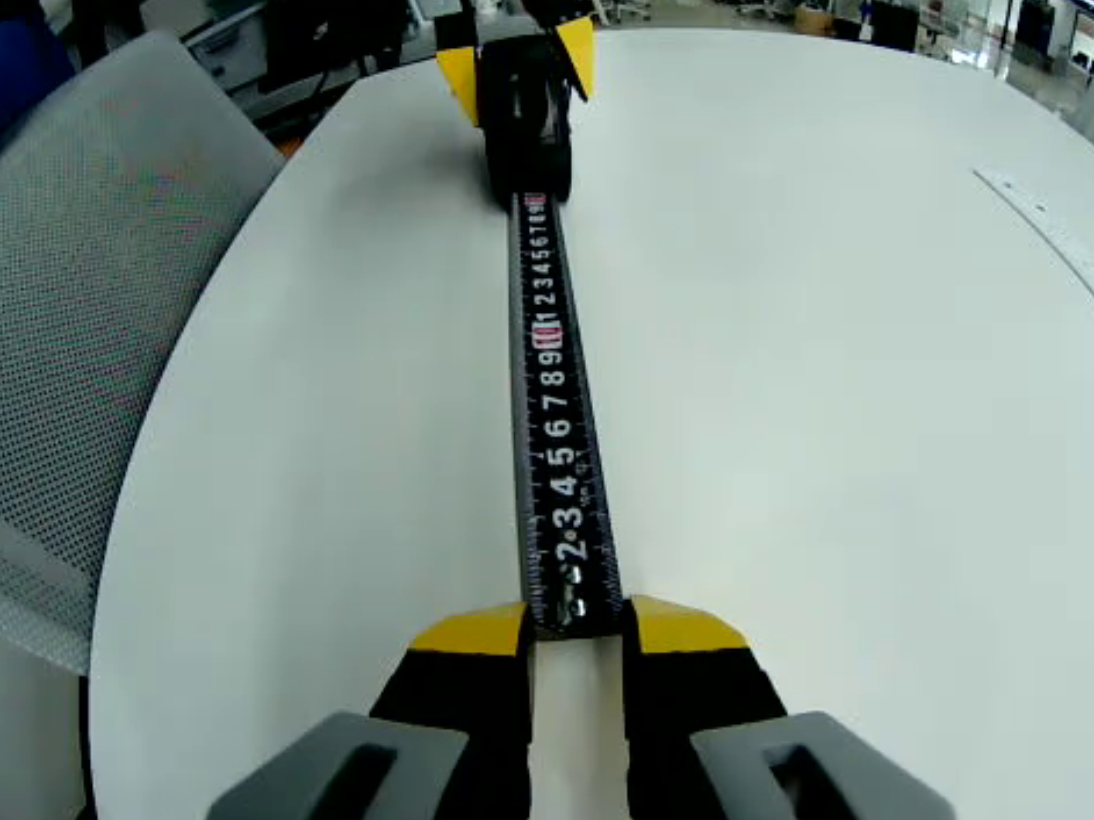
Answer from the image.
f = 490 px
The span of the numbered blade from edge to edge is 2cm.
